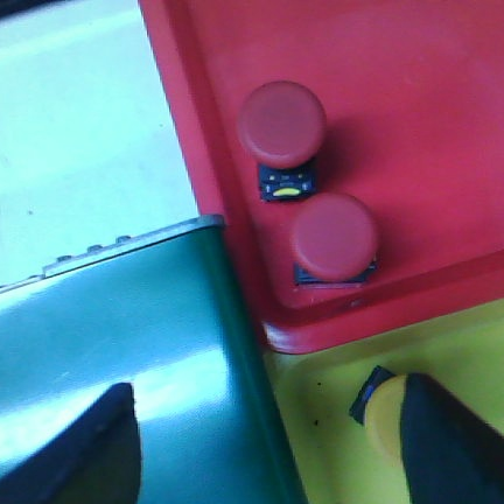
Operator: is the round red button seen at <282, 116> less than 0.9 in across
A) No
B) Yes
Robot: A
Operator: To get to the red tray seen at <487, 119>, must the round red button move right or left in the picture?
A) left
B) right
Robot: B
